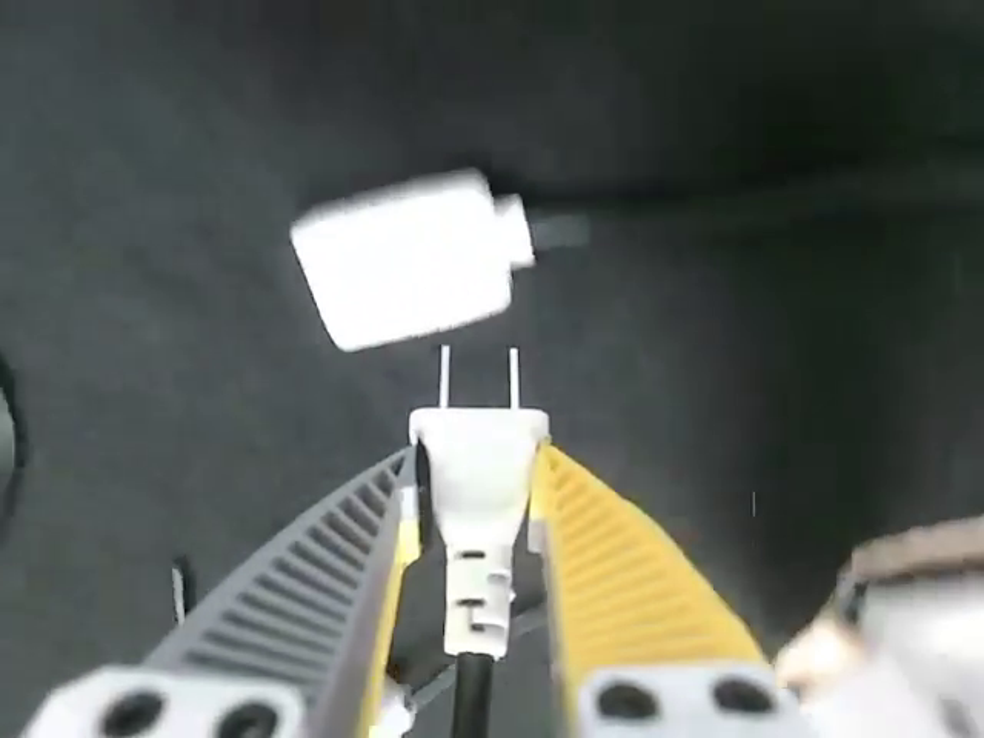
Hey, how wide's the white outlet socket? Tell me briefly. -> About 4.1 cm.
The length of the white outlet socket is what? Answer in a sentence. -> I'd say 6.0 cm.
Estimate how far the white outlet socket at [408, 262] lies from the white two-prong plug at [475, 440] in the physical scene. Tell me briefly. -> ~6.8 cm
